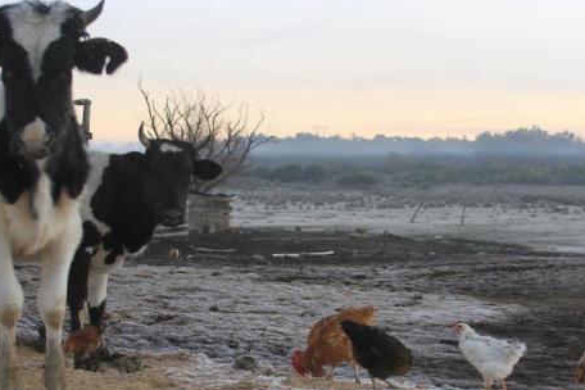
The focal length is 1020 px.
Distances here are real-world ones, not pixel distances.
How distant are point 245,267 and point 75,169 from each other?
43.2 ft

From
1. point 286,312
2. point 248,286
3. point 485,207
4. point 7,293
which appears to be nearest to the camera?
point 7,293

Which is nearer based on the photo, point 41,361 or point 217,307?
point 41,361

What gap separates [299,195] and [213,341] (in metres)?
54.5

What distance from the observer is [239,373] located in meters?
9.10

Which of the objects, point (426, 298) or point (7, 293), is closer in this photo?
point (7, 293)

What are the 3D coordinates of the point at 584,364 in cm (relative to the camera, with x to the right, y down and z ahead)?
(244, 142, 842)

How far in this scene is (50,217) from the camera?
7.14 m

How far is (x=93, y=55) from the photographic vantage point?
7.43 m

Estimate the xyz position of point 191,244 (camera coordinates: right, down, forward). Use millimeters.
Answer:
(-2522, 1240, 25594)

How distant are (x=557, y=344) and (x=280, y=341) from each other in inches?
134

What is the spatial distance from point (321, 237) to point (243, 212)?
17742mm

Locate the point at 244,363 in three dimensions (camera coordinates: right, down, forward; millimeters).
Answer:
(-450, 1577, 9492)

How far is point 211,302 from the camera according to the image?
14.7m

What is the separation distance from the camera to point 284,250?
80.5ft

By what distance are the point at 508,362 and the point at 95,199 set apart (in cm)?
465

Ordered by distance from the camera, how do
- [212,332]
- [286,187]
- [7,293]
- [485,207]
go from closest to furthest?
[7,293], [212,332], [485,207], [286,187]

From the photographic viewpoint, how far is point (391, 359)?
28.8 feet

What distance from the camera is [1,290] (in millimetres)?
7082

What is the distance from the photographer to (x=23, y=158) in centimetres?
690

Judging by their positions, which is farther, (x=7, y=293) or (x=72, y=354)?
(x=72, y=354)

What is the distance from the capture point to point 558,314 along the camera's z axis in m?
14.6

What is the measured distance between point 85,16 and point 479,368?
4.41m
